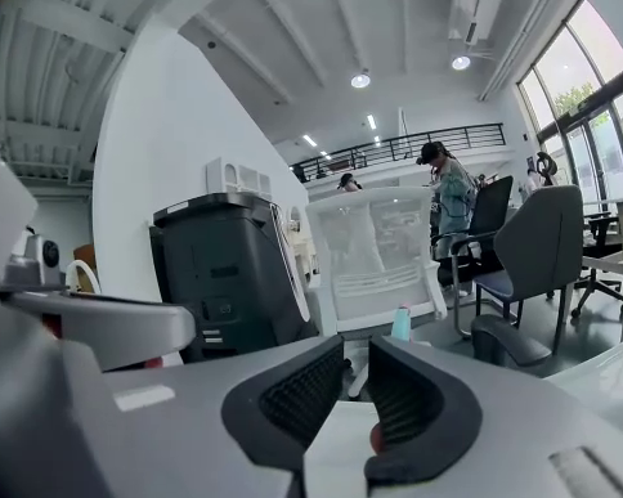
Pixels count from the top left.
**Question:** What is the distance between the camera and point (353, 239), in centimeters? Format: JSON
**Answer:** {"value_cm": 65.4}

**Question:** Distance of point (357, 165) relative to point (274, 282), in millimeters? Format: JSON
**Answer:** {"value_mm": 5493}

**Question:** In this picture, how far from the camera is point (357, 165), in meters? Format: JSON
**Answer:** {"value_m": 5.464}

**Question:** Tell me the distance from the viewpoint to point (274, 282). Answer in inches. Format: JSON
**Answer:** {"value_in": 36.5}

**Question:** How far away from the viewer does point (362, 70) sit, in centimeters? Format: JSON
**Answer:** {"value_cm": 384.0}

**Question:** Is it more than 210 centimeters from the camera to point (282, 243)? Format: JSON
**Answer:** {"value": false}

